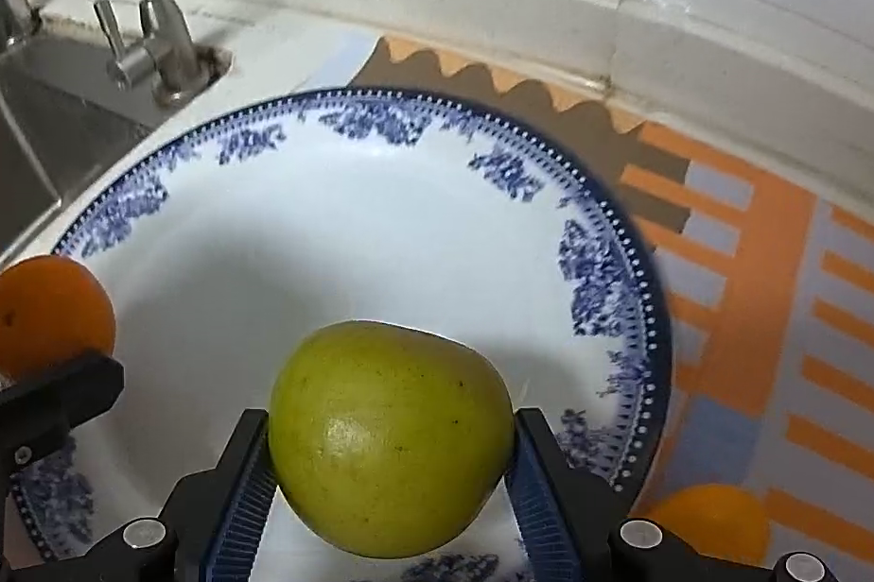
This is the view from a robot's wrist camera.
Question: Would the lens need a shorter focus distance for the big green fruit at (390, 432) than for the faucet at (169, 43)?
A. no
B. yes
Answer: B.

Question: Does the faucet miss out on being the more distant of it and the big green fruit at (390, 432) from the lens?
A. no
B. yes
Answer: A.

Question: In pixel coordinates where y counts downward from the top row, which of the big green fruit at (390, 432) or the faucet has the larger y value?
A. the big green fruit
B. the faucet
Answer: A.

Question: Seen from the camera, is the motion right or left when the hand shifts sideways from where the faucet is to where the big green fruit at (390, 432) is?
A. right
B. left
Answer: A.

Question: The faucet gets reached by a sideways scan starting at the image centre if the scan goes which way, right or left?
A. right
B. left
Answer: B.

